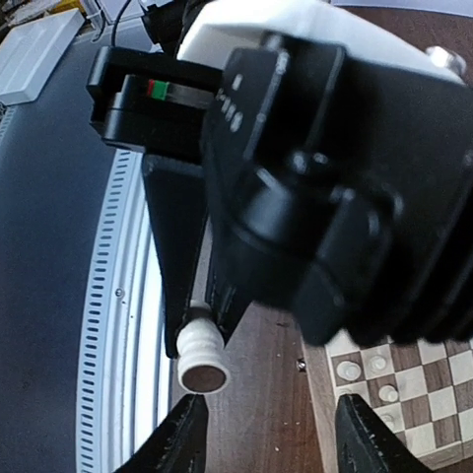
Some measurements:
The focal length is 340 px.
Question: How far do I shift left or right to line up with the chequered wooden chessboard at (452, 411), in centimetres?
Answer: 18.5cm right

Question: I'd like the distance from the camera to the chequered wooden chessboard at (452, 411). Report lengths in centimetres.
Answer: approximately 26.8cm

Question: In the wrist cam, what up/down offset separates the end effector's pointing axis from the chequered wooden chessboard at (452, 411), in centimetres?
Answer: 18.4cm down

